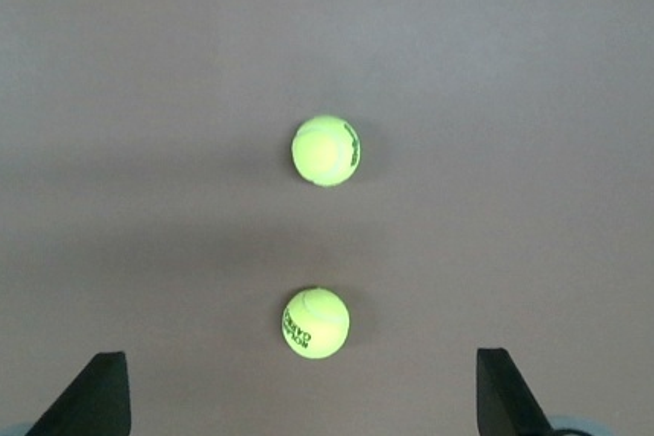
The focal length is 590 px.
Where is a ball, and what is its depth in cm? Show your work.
Pixel: (316, 314)
Opposite edges: (291, 347), (340, 299)
Size in pixels = sqrt((340 - 291)^2 + (347 - 299)^2) = 69 px
Real size: about 6.6 cm
Distance = focal length * real size / size in pixels = 590 * 6.6 / 69 = 56.4 cm
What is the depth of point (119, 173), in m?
0.610
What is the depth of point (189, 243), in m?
0.619
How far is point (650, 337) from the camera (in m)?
0.643
